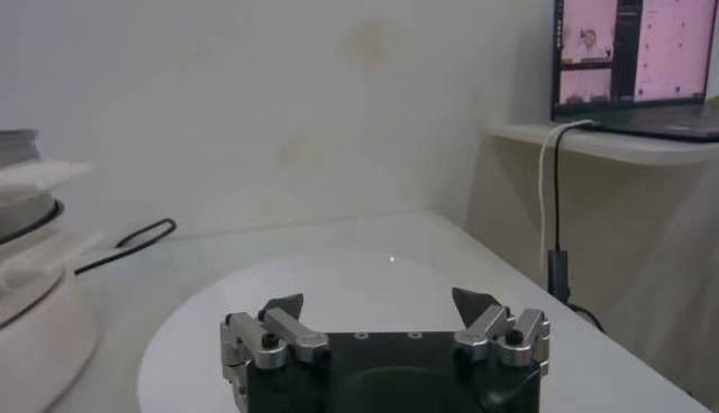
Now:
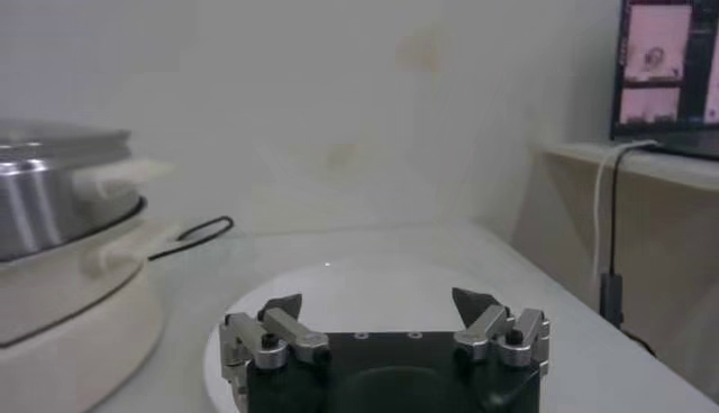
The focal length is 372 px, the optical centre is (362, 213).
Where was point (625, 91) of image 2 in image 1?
[562, 73]
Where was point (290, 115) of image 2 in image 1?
[230, 106]
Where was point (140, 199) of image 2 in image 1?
[56, 204]
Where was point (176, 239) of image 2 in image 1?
[115, 246]
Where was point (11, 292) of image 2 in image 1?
out of view
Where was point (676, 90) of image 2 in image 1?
[608, 70]
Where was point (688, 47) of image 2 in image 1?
[616, 29]
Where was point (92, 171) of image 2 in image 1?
out of view
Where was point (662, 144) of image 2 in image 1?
[597, 122]
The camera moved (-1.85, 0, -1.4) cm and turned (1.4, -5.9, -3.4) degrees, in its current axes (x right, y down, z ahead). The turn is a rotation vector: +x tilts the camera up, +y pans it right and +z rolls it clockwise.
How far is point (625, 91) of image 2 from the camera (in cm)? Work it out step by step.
In image 1: (562, 73)
Lens distortion: small
Without the rotation = (562, 73) rotated by (-1.4, 5.9, 3.4) degrees = (621, 88)
Disparity in x = 621 − 625 = -4 px, too small to triangulate
Depth ≈ 61.8 cm
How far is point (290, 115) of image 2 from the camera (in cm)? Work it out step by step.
In image 1: (230, 106)
Lens distortion: small
Without the rotation = (230, 106) rotated by (-1.4, 5.9, 3.4) degrees = (278, 113)
Disparity in x = 278 − 290 = -12 px
Pixels from centre = 278 − 362 = -84 px
Depth = (focal length × move right − pixels from centre × move ahead) / disparity = (372 × (-1.85) − (-84) × (-1.4)) / (-12) = (-688.2 − 117.6) / (-12) = -805.8 / (-12) = 67.1 cm
